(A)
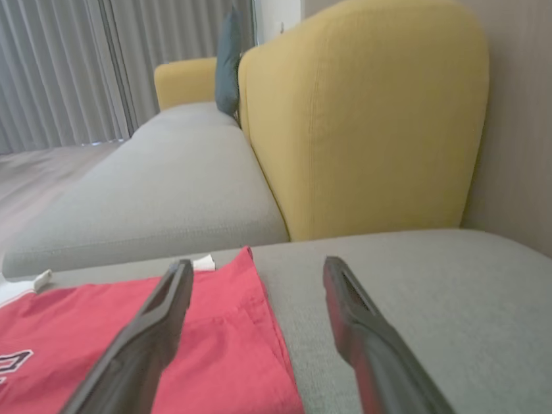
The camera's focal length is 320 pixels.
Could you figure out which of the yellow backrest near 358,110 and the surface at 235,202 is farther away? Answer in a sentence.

The surface at 235,202 is more distant.

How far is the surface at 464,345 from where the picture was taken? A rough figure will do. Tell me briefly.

Roughly 10in from the viewpoint.

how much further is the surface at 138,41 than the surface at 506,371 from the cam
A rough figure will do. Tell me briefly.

Around 120in deeper.

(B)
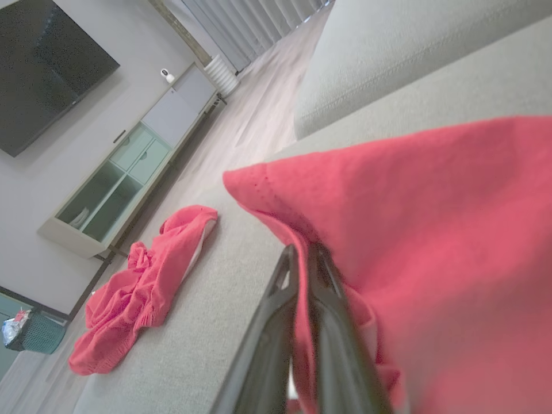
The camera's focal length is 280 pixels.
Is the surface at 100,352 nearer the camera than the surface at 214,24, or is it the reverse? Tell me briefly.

The surface at 100,352.

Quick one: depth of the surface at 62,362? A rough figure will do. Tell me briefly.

62in from the camera.

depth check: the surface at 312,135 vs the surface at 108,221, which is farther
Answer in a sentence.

It's the surface at 108,221.

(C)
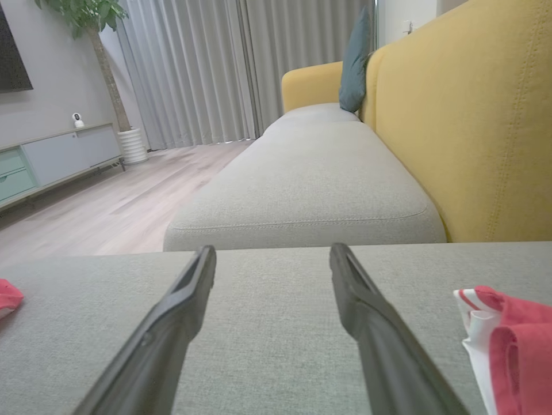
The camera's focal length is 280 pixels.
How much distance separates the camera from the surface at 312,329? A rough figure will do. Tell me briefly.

Approximately 9in.

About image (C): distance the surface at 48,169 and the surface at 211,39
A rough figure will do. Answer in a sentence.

My estimate is 90in.

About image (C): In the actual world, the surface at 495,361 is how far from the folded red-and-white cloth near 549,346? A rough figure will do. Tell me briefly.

Just about 1in.

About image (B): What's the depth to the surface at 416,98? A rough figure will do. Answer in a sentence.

It's 11in away.

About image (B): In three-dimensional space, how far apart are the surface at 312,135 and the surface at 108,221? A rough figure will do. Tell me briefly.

82in

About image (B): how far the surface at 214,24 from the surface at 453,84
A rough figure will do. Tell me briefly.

Roughly 161in.

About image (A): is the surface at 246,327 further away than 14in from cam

no

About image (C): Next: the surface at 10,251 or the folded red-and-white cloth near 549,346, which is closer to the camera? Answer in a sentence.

The folded red-and-white cloth near 549,346 is nearer the lens.

